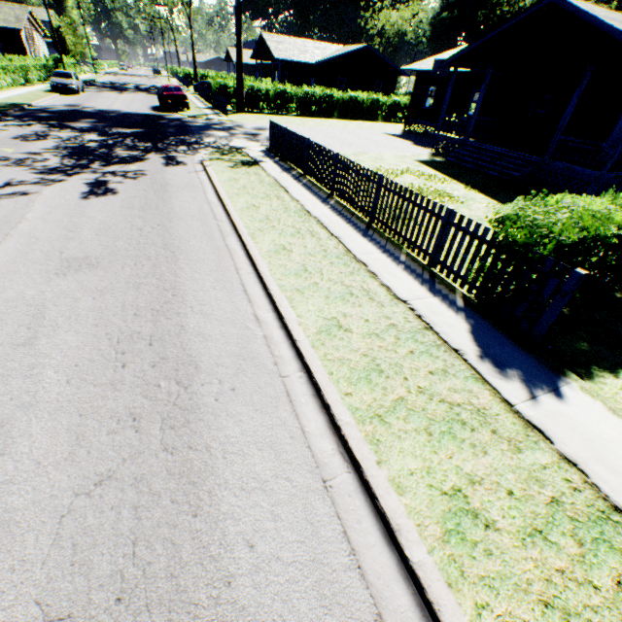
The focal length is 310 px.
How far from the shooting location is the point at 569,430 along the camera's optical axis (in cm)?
355

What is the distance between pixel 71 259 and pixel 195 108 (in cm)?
2778

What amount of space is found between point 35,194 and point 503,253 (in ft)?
35.3

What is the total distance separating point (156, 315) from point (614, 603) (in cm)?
555

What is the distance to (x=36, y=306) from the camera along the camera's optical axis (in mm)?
4539

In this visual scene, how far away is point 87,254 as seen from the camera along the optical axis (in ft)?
19.2

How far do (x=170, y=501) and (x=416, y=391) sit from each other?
2.81 m

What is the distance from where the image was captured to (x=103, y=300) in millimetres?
4797

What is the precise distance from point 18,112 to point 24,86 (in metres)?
16.5

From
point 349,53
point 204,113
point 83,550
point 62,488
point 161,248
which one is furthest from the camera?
point 349,53

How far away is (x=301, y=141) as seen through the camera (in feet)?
38.8

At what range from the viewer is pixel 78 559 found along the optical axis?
2320mm

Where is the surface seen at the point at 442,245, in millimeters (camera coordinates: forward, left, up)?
(6234, -2640, 1315)

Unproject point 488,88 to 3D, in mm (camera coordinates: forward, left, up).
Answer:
(21281, -12137, 15196)

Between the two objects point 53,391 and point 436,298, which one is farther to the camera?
point 436,298

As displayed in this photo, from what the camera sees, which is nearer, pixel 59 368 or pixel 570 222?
pixel 59 368

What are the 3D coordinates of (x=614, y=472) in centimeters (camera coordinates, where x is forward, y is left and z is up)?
(318, -310, -165)

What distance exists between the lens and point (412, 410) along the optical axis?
356 centimetres

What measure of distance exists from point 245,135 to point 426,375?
19.1 metres

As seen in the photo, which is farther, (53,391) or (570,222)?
(570,222)

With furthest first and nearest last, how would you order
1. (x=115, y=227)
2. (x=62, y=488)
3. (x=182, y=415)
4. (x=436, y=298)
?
(x=115, y=227)
(x=436, y=298)
(x=182, y=415)
(x=62, y=488)

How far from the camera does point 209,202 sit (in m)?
8.77

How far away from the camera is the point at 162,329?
440 centimetres
